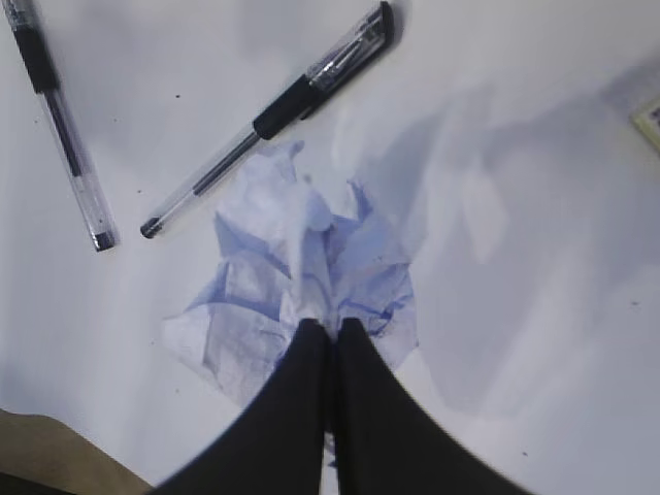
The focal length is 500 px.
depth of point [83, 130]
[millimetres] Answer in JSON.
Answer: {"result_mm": 255}
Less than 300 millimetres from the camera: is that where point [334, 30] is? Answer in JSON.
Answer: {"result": true}
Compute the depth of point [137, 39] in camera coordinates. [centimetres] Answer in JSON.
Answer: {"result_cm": 22.8}
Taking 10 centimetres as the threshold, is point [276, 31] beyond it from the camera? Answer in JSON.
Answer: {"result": true}
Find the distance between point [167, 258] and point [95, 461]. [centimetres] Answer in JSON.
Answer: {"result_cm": 15.7}
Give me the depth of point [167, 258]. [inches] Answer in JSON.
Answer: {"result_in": 9.9}
